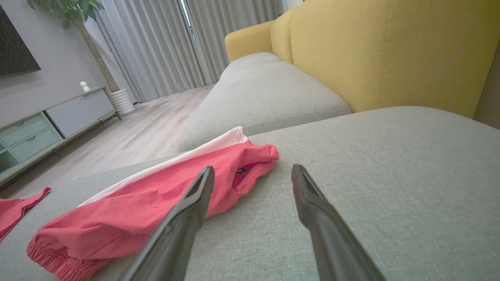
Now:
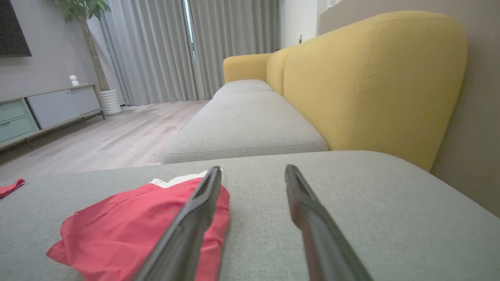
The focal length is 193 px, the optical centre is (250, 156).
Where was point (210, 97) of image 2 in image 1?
[217, 80]
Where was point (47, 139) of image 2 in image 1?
[72, 147]
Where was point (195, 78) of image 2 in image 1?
[199, 63]
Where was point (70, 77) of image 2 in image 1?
[80, 84]
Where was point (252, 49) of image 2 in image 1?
[253, 22]
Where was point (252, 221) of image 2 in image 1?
[279, 200]
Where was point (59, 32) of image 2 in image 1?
[60, 40]
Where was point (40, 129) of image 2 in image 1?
[64, 139]
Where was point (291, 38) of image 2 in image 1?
[293, 1]
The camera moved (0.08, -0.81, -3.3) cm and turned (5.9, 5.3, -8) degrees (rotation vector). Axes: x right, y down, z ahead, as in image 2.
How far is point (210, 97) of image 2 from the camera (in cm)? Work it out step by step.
Same point in image 1: (217, 80)
Lens distortion: small
Without the rotation = (217, 80) rotated by (-5.9, -5.3, 8) degrees = (209, 96)
Parallax in x = 209 - 210 = -1 px, too small to triangulate
Estimated depth ~ 361.3 cm
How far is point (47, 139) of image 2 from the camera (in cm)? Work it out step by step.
Same point in image 1: (72, 147)
Lens distortion: too large to triangulate
Estimated depth ~ 203.1 cm
